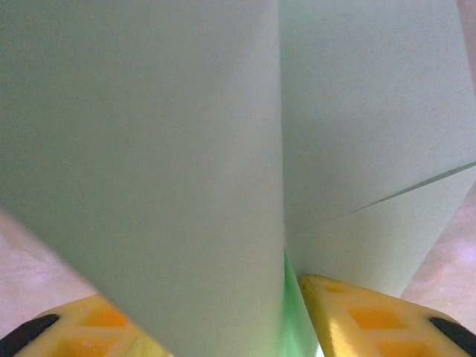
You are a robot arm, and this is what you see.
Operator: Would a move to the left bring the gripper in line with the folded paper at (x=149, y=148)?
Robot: yes
